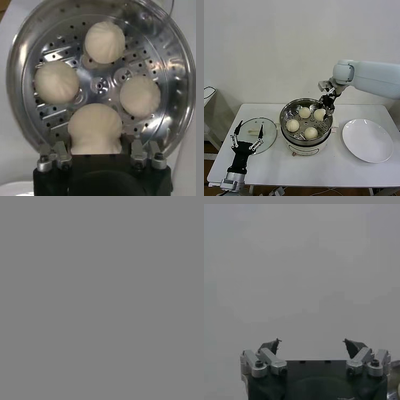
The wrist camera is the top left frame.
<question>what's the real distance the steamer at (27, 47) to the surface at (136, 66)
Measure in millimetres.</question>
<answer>Around 206 mm.</answer>
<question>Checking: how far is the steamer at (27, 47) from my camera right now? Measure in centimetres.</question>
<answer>Approximately 29.1 cm.</answer>
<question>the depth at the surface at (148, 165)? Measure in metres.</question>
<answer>I'd estimate 0.154 m.</answer>
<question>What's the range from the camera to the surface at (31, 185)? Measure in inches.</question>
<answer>About 15.8 in from the camera.</answer>
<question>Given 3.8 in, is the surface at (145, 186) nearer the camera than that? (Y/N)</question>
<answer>N</answer>
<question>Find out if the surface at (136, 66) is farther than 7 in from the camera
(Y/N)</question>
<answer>Y</answer>
